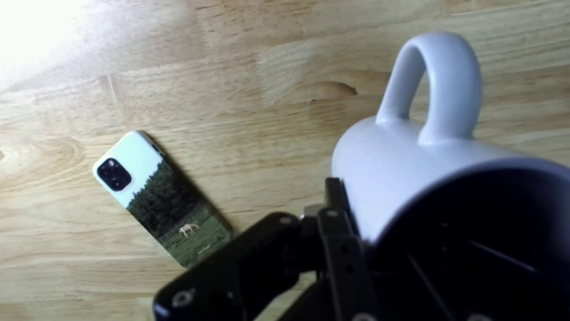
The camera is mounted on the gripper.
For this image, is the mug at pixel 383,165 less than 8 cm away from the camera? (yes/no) no
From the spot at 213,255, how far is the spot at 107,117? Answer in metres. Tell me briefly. The distance of the spot at 213,255 from the spot at 107,117 is about 0.275 m.
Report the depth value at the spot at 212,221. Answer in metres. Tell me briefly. In camera coordinates, the spot at 212,221 has a depth of 0.333 m.
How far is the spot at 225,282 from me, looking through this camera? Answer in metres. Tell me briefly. The camera is separated from the spot at 225,282 by 0.090 m.
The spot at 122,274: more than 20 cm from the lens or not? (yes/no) yes
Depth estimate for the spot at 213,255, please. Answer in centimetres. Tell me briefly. The spot at 213,255 appears at a camera distance of 10.1 cm.
